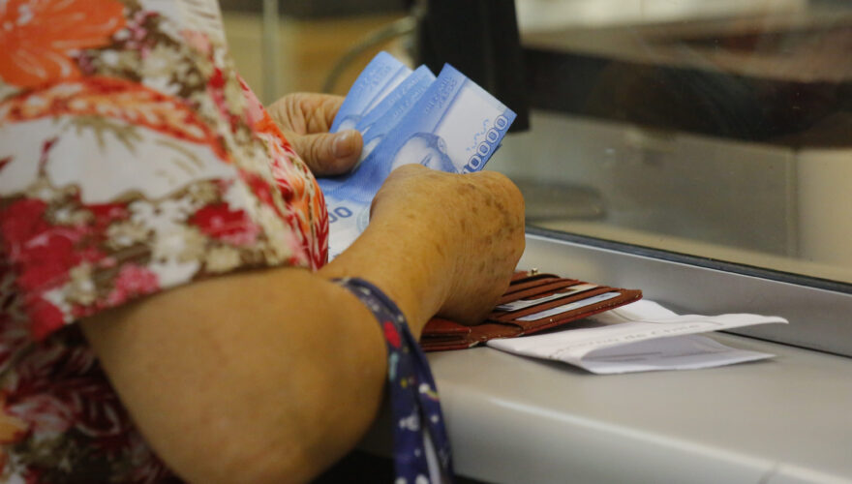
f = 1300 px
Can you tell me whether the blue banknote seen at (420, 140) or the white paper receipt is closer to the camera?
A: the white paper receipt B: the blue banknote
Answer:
A: the white paper receipt
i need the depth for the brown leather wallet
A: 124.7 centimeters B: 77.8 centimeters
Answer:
B: 77.8 centimeters
